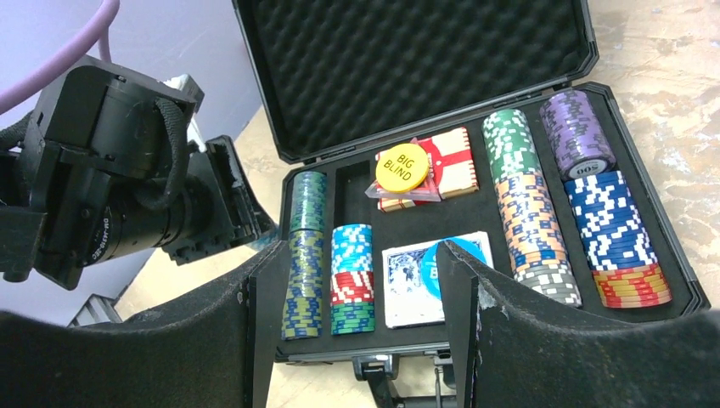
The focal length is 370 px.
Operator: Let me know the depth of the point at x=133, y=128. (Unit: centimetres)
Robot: Looking through the camera, the point at x=133, y=128 is about 20.5 centimetres away.
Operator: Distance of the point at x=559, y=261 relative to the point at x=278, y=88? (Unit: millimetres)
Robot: The distance from the point at x=278, y=88 to the point at x=559, y=261 is 348 millimetres.
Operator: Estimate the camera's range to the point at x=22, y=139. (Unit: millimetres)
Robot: From where the picture was taken, the point at x=22, y=139 is about 211 millimetres away.
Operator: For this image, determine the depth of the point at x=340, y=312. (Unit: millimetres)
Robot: The point at x=340, y=312 is at a depth of 307 millimetres.
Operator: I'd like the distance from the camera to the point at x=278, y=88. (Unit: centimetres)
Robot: The point at x=278, y=88 has a depth from the camera of 43.4 centimetres.
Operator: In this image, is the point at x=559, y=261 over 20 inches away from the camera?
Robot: no
